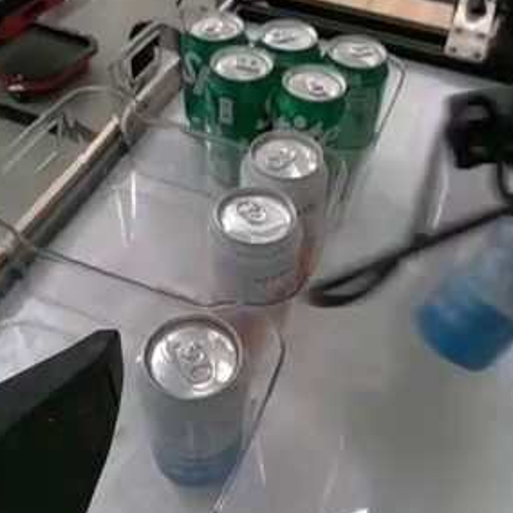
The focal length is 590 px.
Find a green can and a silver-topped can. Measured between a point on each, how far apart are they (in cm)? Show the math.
Green can: at (215, 31), depth ≈ 54.5 cm
Silver-topped can: at (195, 380), depth ≈ 31.8 cm
Offset in the image plane ≈ 27.9 cm
Depth offset = 54.5 − 31.8 = 22.7 cm
Distance = √(offset in the image plane² + depth offset²) = √(27.9² + 22.7²) = 36.0 cm
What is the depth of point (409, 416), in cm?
44.6
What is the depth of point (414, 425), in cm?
44.1
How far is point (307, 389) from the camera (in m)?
0.457
